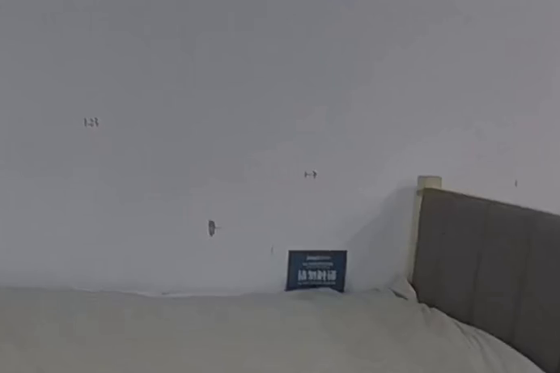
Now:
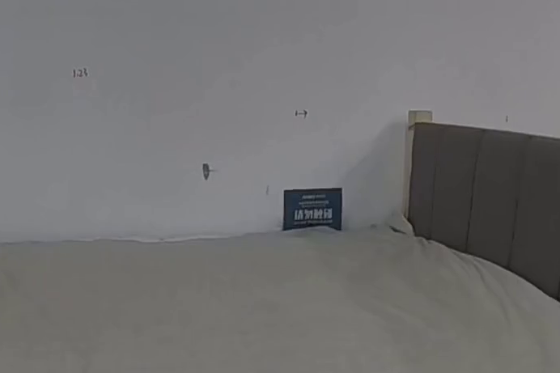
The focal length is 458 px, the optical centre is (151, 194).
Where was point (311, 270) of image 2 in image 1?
[310, 337]
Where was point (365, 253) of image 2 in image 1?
[366, 320]
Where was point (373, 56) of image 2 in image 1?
[385, 118]
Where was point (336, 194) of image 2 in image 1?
[341, 257]
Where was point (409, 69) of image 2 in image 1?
[419, 132]
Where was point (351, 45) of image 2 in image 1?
[363, 107]
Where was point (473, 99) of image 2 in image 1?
[482, 162]
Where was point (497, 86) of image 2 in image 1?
[507, 150]
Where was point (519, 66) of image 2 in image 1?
[529, 130]
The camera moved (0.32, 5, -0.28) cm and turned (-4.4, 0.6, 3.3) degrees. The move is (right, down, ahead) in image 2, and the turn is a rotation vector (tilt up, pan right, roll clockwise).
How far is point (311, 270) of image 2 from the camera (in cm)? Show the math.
In image 1: (310, 337)
Lens distortion: too large to triangulate
Depth: about 92.1 cm
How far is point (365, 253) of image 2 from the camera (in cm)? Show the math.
In image 1: (366, 320)
Lens distortion: too large to triangulate
Depth: about 98.6 cm
